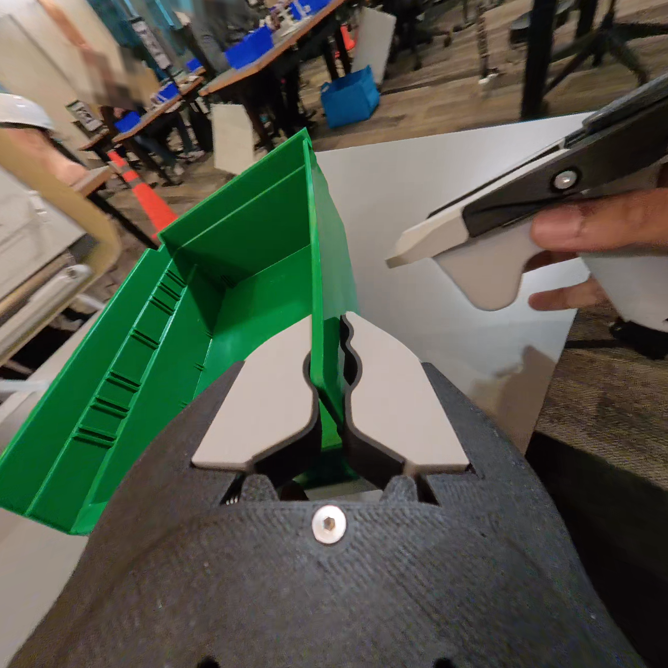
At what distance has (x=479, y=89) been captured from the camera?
1.930m

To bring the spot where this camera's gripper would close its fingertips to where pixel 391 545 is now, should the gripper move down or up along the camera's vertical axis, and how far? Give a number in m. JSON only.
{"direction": "down", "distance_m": 0.045}

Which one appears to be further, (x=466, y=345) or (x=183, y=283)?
(x=183, y=283)

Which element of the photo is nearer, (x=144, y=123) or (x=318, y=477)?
(x=318, y=477)

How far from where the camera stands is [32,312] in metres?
0.306

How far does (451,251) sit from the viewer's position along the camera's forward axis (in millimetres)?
145

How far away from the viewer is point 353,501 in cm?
21.1

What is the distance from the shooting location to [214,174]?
3410mm

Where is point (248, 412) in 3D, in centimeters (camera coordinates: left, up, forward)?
(2.3, -2.1, 7.6)

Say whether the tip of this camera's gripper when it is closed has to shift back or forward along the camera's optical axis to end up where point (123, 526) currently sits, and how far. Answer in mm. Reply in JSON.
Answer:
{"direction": "back", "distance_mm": 91}

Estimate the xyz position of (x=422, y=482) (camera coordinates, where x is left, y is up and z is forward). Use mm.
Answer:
(-19, -33, 61)

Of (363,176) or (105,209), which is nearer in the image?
(363,176)

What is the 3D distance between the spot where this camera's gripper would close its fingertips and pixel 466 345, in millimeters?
151

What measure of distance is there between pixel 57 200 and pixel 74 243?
0.163ft

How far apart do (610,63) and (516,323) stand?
230.7cm

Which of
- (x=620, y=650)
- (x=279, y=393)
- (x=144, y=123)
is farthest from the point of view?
(x=144, y=123)

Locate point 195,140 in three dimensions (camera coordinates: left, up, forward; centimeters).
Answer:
(205.0, 287.0, 415.4)

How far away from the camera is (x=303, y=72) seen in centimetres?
440.9

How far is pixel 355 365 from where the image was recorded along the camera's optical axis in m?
0.095

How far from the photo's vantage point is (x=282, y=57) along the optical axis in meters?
1.885

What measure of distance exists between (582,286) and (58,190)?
0.512 m

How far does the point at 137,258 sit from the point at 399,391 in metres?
3.472

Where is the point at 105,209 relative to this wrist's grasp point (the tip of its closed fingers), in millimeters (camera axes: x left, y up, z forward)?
(1279, 688, 1427)

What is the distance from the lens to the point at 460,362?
234mm

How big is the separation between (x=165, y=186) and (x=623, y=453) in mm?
5120

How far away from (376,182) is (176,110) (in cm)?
460.1

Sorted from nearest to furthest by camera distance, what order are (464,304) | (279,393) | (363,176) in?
(279,393), (464,304), (363,176)
